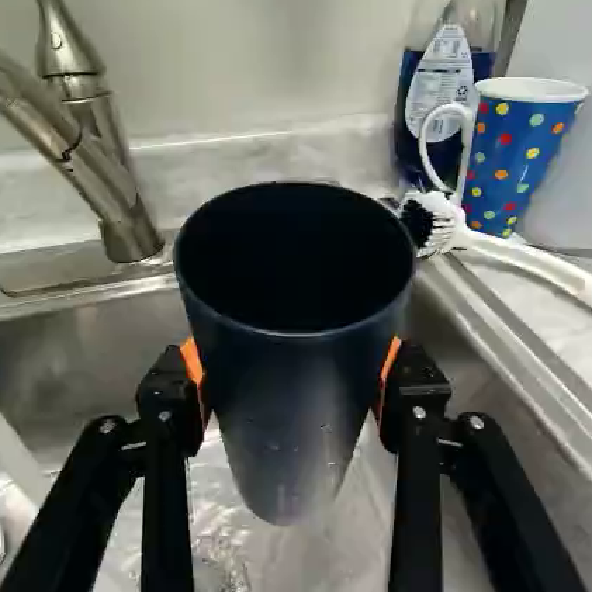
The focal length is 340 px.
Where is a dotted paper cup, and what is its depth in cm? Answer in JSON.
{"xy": [523, 120], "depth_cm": 27.4}
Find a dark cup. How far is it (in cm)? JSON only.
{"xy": [296, 269], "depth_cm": 16.1}
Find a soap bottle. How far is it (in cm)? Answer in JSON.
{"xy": [452, 42], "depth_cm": 31.4}
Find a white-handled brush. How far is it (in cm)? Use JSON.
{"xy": [433, 220], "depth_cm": 30.7}
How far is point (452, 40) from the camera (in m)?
0.31
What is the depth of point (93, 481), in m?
0.10
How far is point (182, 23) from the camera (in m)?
0.33
